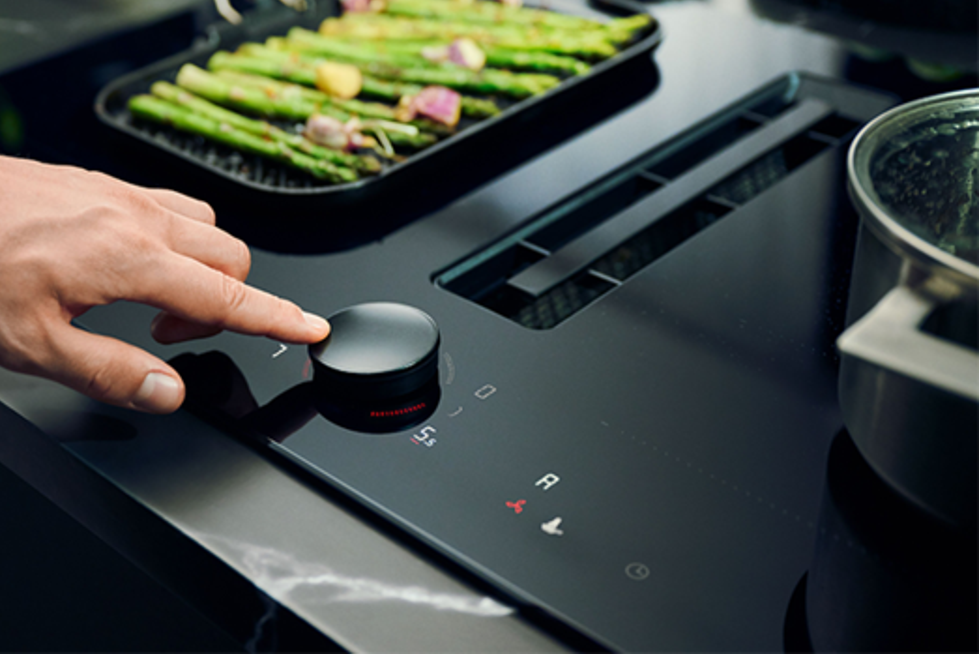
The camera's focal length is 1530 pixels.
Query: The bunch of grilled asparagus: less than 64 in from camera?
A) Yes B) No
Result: A
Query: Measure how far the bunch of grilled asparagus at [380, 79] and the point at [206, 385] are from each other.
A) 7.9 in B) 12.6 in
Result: B
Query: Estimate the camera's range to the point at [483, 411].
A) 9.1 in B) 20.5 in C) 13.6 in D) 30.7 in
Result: D
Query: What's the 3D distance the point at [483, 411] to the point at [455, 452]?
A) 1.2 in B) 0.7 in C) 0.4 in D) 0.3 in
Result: A
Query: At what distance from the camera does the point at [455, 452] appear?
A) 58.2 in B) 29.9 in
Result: B
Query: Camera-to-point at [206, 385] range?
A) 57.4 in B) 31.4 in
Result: B
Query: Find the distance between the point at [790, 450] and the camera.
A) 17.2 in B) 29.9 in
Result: B
